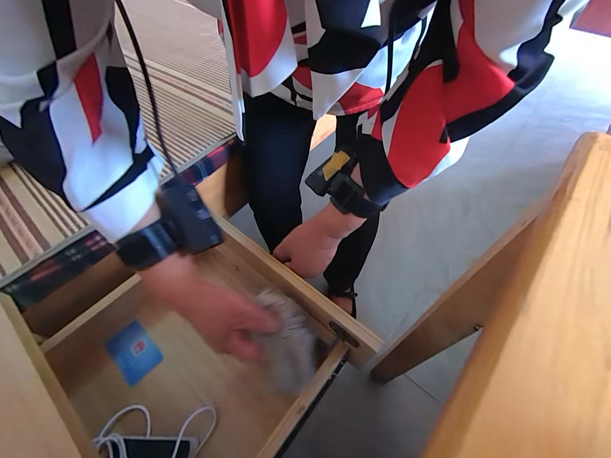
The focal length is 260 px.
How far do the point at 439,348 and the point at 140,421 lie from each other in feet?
1.44

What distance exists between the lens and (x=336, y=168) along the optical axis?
33.0 centimetres

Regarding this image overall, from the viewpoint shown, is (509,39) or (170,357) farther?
(170,357)

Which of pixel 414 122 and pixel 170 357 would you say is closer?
pixel 414 122

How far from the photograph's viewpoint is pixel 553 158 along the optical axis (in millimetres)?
1124

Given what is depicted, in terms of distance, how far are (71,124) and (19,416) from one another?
269 millimetres

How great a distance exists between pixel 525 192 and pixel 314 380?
117.8 centimetres

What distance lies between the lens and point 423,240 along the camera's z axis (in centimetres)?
102.2

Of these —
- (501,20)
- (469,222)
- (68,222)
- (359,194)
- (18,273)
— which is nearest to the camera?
(501,20)

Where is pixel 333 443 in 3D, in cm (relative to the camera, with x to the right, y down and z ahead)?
(7.7, 59.5, 72.9)

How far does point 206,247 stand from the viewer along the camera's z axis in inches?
10.58

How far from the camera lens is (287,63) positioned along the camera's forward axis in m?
0.16

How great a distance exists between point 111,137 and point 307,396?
339 millimetres

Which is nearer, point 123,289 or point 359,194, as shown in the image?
point 359,194

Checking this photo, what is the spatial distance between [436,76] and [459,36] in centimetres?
3.1

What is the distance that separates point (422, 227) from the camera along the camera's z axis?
1.05 metres

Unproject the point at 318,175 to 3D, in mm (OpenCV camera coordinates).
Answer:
(17, -69, 341)

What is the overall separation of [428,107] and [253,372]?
40.4 centimetres

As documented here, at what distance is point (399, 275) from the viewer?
92.9 cm

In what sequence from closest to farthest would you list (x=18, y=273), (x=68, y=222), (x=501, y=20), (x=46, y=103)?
(x=501, y=20)
(x=46, y=103)
(x=18, y=273)
(x=68, y=222)

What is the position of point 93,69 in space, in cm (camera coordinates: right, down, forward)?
(-16.0, -12.0, 20.0)

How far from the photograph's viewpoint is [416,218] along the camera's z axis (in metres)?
1.07

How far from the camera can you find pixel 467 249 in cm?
97.9
